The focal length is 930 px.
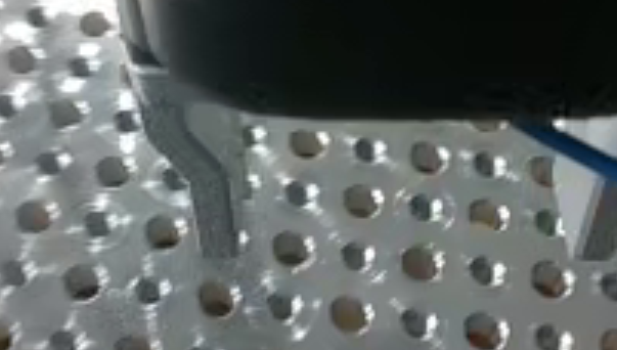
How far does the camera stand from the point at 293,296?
0.648ft

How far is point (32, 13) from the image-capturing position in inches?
9.36

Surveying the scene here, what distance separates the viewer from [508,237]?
206 mm

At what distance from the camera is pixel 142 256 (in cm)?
20.2

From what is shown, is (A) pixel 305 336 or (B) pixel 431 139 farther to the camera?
(B) pixel 431 139

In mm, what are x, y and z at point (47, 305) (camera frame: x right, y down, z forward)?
(-54, 27, 196)

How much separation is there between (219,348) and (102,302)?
0.027 metres

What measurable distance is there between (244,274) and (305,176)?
0.028 m

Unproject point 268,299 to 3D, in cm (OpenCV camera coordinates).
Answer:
(-0.8, 2.6, 19.7)

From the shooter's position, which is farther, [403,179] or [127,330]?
[403,179]

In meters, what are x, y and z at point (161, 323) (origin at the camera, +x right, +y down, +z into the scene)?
(-0.030, 0.031, 0.194)

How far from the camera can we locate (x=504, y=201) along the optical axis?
0.692ft

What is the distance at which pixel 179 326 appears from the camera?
7.61 inches

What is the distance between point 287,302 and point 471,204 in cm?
4.8

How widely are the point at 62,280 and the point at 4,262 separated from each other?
0.013 meters

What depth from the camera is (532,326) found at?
0.194 meters

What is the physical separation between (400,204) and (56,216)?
0.076m

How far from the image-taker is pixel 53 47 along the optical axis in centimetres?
23.2

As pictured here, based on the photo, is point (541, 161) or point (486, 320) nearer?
point (486, 320)

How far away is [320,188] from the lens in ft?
0.695
